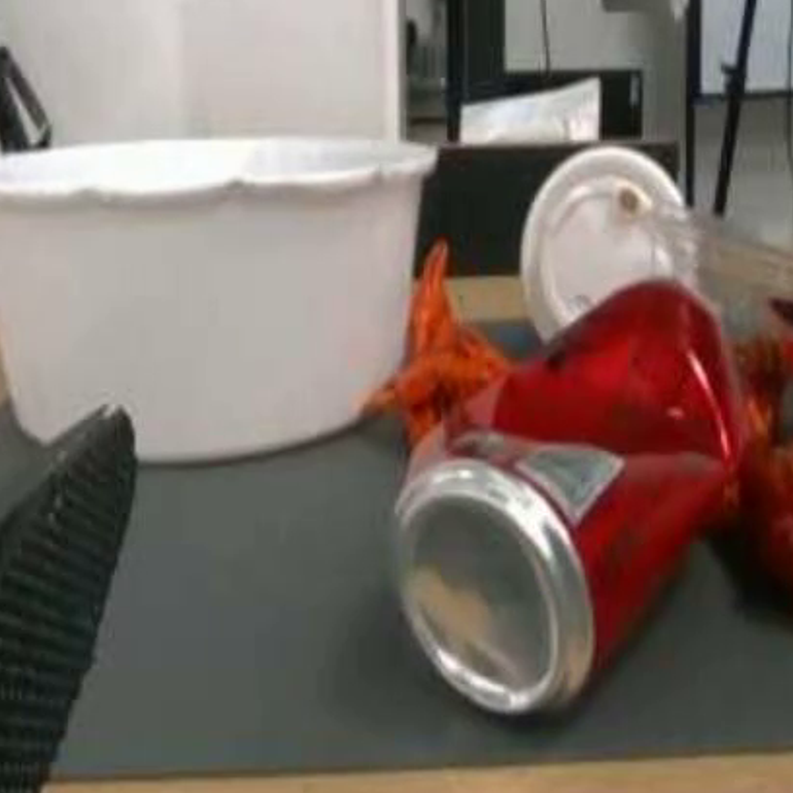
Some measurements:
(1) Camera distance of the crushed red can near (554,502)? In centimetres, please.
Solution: 22.3 cm
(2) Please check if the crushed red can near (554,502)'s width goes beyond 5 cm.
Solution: yep
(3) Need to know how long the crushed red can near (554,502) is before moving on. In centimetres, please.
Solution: 12.9 cm
